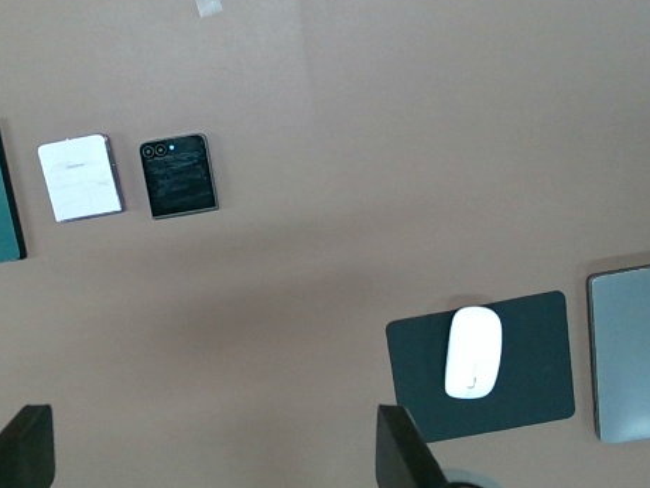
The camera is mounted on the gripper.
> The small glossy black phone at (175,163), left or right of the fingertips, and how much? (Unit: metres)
Left: 0.070 m.
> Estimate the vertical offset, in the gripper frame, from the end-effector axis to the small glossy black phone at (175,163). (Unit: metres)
Up: 0.076 m.
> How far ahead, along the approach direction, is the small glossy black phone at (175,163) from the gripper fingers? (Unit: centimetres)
About 43.4 cm.
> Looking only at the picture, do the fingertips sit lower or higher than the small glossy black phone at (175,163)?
Lower.
